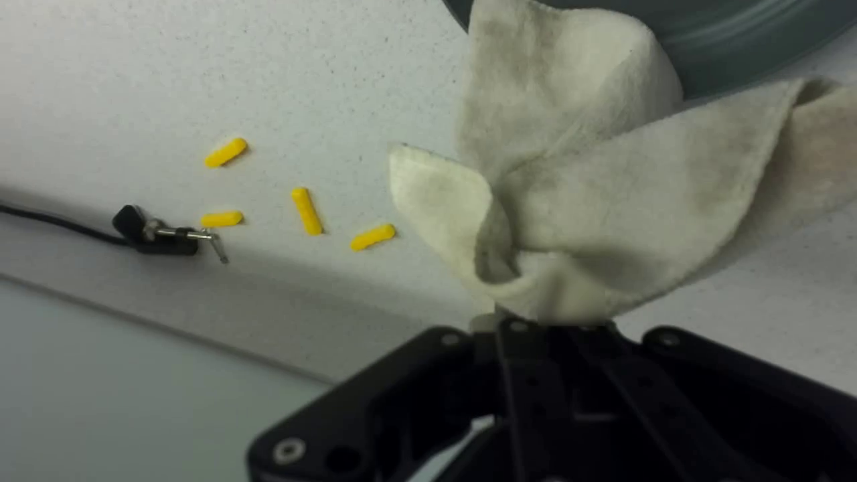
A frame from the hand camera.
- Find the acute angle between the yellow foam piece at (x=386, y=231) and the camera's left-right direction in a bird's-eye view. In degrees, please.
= 35
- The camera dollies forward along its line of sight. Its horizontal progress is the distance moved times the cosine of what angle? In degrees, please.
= 46
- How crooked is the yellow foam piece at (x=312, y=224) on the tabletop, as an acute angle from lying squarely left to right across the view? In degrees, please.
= 75
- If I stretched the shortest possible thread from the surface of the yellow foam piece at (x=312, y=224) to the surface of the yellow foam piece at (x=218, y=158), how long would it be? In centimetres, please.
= 5.9
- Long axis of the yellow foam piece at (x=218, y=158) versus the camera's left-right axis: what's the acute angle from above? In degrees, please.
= 31
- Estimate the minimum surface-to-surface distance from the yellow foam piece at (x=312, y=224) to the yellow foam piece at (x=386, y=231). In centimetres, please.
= 3.3
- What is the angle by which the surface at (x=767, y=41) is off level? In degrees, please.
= 8
